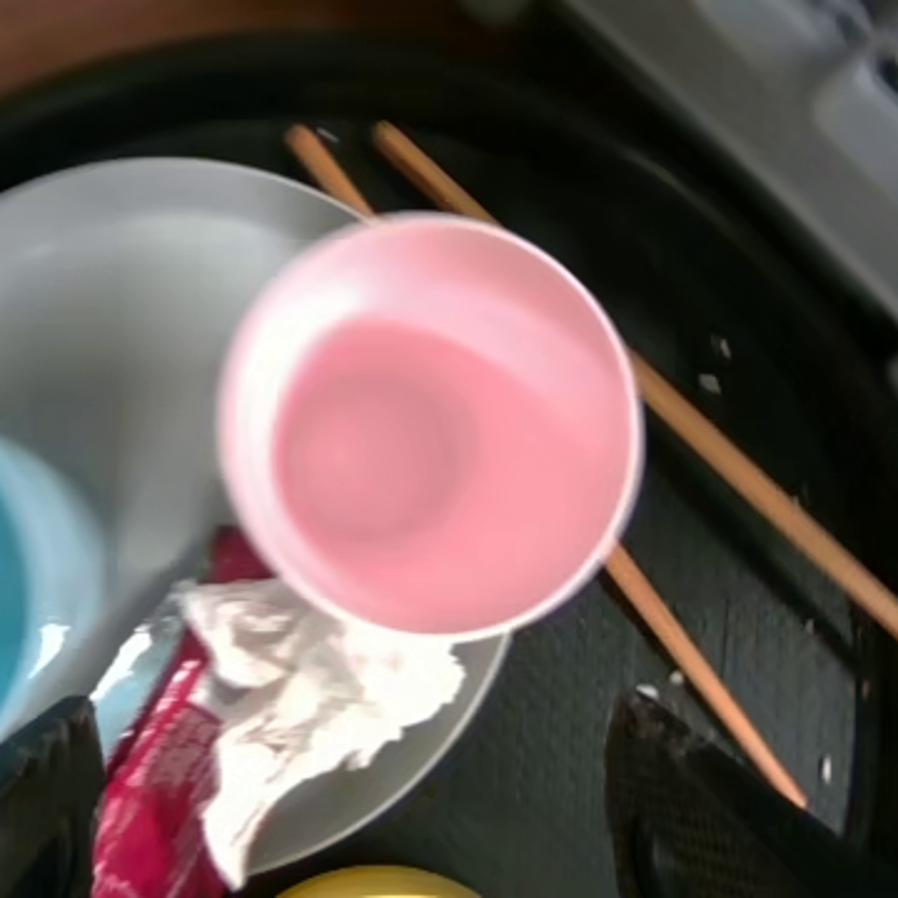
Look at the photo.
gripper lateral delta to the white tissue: left by 0.003 m
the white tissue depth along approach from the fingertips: 0.097 m
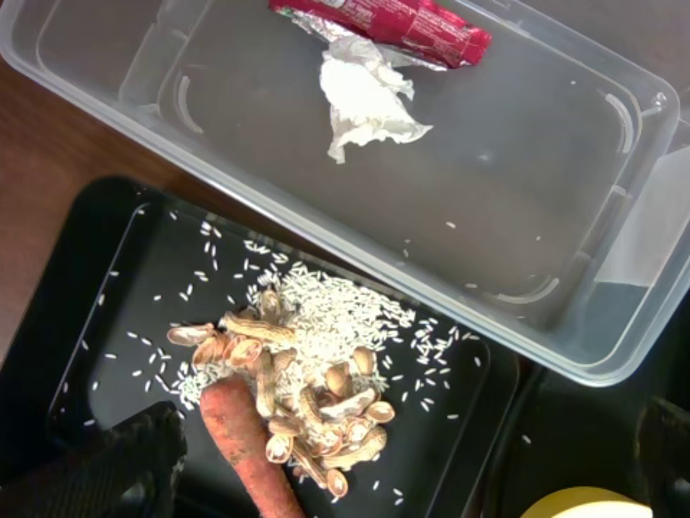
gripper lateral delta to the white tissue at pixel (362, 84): left by 0.028 m
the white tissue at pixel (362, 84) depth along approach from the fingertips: 0.205 m
